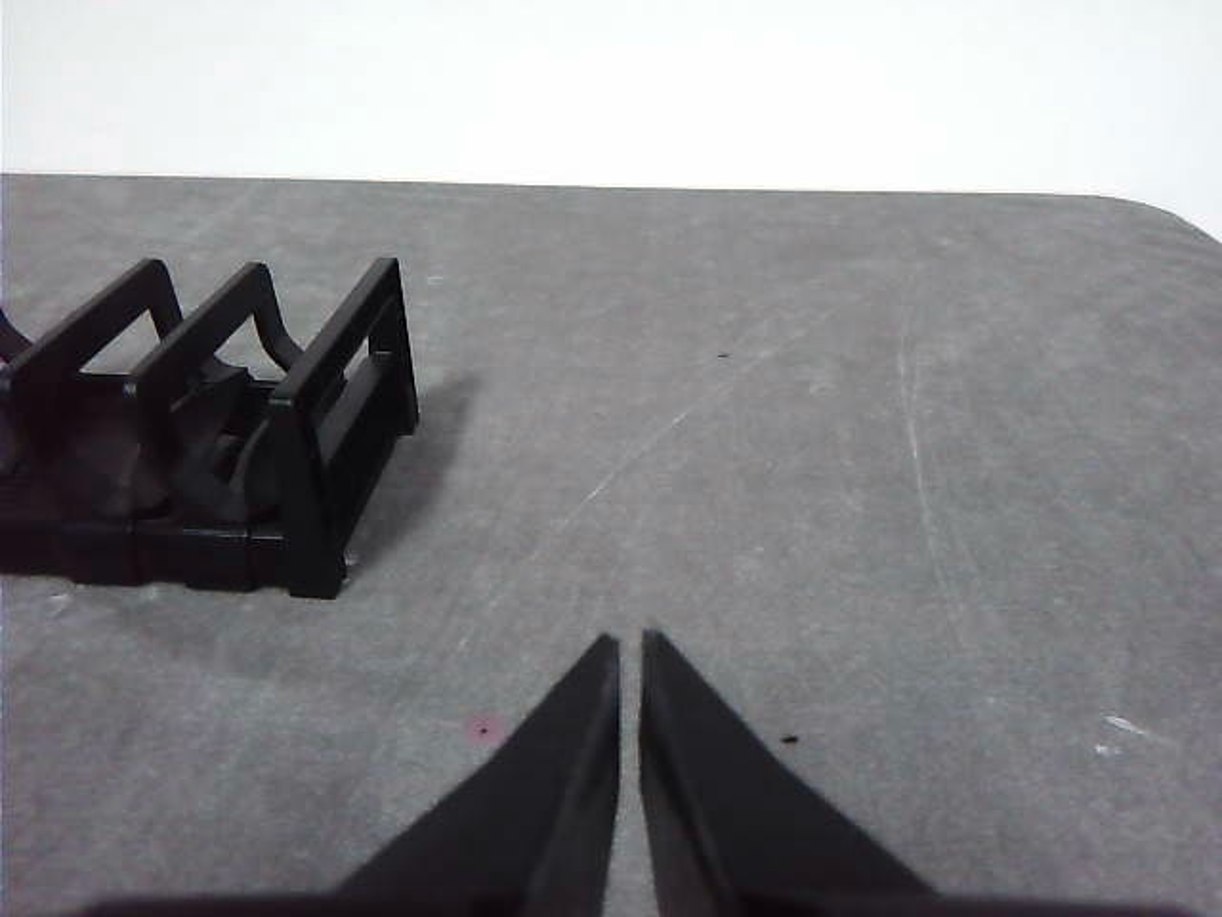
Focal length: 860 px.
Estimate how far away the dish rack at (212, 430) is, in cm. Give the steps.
Real size ≈ 10.5 cm
Opposite edges: (210, 295), (210, 589)
Size in the image = 589 - 295 = 294 px
Depth = focal length × real size / size in the image = 860 × 10.5 / 294 = 30.7 cm
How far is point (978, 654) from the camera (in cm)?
28.0
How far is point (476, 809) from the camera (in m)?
0.077
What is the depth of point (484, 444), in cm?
37.7
